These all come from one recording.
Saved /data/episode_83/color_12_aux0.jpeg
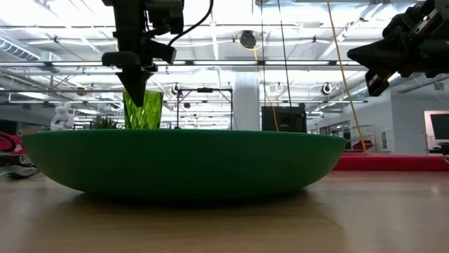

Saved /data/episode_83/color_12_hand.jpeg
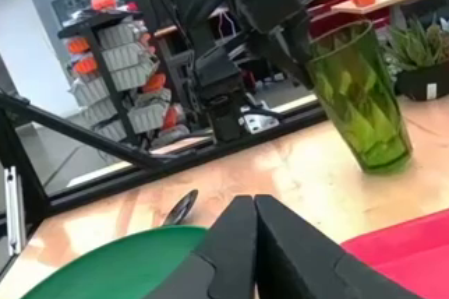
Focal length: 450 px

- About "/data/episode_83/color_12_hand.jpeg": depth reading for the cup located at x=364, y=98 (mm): 489
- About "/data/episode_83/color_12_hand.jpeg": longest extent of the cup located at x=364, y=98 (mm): 174
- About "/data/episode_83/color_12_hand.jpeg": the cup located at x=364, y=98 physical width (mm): 78
